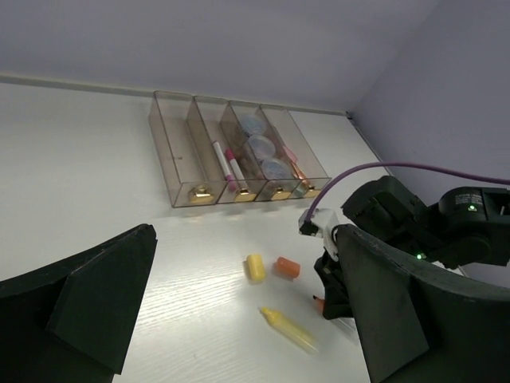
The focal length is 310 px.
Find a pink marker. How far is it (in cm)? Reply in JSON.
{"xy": [229, 155], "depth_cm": 63.2}
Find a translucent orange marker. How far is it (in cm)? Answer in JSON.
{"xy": [276, 319], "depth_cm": 45.1}
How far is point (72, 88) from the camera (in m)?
0.590
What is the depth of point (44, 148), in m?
0.472
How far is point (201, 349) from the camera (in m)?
0.394
